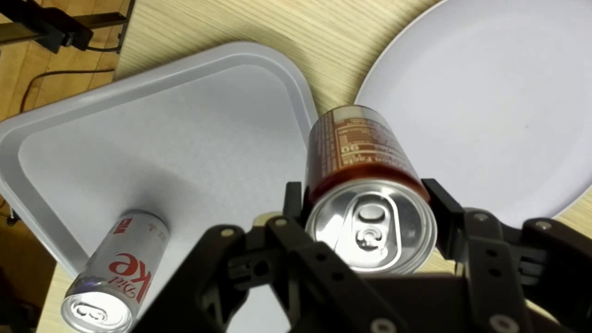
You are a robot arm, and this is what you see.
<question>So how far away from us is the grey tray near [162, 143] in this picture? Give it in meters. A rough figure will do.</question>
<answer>0.32m</answer>
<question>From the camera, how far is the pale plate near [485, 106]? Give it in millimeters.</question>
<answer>313mm</answer>
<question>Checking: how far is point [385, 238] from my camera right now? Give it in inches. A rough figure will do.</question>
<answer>6in</answer>
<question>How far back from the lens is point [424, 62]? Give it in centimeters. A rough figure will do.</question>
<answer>29cm</answer>
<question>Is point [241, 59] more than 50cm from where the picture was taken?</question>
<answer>nope</answer>
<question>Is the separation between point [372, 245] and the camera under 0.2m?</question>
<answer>yep</answer>
